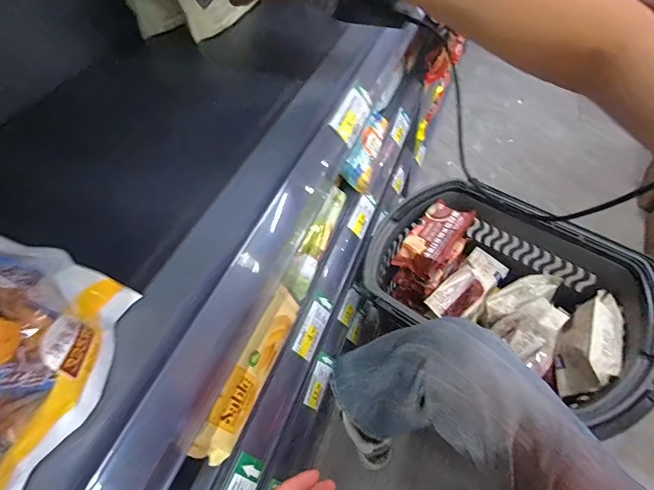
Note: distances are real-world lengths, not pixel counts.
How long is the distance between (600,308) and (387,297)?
0.374m

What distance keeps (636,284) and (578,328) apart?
12.5 cm

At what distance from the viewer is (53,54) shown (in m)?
0.476

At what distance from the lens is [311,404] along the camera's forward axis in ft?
2.008

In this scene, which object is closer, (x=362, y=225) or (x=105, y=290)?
(x=105, y=290)

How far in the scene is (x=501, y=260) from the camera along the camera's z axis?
0.819 meters

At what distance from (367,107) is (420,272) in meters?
0.395

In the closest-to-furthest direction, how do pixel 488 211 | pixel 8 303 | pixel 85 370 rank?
1. pixel 8 303
2. pixel 85 370
3. pixel 488 211

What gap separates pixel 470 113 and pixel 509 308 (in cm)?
89.1

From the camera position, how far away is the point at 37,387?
0.611ft

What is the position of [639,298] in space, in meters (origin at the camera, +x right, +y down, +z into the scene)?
(0.544, 0.093, 0.634)

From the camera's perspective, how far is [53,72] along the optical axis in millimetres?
477

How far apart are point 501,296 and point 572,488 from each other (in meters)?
0.378

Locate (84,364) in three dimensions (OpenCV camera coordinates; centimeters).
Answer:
(-14.0, 6.9, 21.0)

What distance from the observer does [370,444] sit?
72.3 cm

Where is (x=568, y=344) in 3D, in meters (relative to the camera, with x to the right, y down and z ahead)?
(0.425, 0.176, 0.641)

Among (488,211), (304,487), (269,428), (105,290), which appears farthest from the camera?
(488,211)

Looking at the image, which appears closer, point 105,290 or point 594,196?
point 105,290

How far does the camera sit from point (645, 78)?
0.861ft

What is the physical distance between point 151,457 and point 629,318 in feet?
2.560

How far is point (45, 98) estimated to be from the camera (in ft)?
1.545

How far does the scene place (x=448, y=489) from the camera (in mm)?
762

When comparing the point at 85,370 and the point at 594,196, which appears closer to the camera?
the point at 85,370
